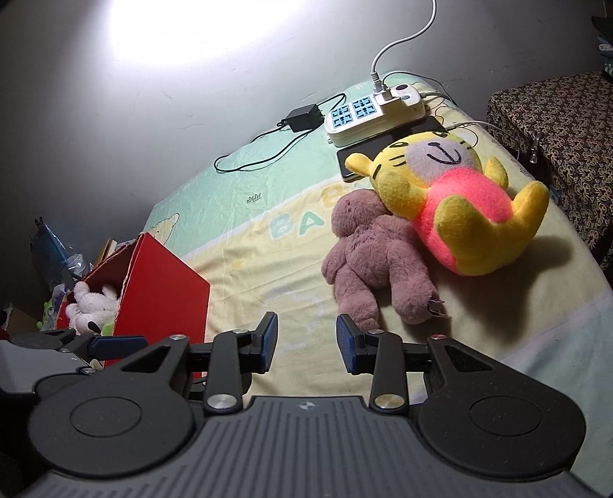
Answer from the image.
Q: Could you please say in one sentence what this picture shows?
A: A black robotic gripper is in front of a pastel-coloured surface holding soft toys, a power strip with cables and a red box.
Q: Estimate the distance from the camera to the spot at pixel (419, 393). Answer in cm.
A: Maybe 18.1 centimetres.
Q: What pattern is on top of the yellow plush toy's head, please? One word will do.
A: Stripes
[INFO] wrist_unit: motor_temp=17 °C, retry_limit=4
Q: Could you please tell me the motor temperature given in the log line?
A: The motor temperature is 17 °C.
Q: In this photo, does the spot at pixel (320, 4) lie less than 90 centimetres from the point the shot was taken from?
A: yes
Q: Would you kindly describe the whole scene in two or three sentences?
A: Two plush toys, one yellow and pink and the other a dull mauve, lie together on a pale surface near a white power strip with black cables. A red container with a white soft toy inside stands on the left, and a grey wall rises behind. The open jaws of a black gripper fill the lower part of the view.
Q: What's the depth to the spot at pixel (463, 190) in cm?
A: I'd estimate 19.8 centimetres.
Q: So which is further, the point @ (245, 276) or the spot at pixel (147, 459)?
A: Probably the point @ (245, 276).
